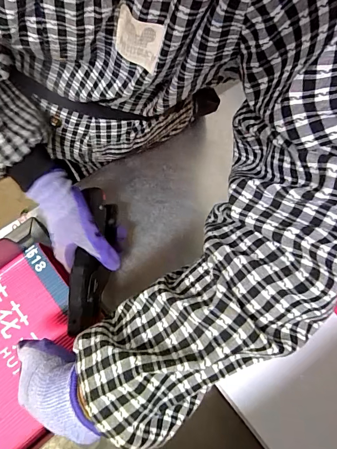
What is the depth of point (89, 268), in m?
0.40
